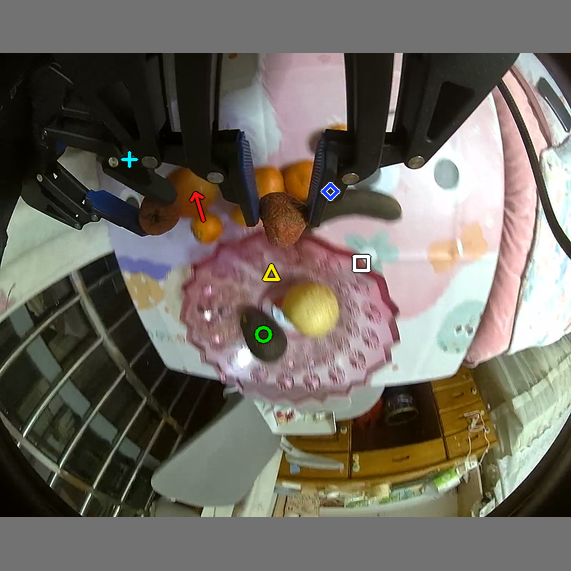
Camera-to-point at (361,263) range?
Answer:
0.195 m.
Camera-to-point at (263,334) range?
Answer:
0.281 m.
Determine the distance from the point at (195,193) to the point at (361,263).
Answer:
0.182 m.
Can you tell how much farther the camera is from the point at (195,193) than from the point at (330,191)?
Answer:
0.112 m.
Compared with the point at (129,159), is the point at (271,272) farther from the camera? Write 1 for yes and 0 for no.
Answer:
1
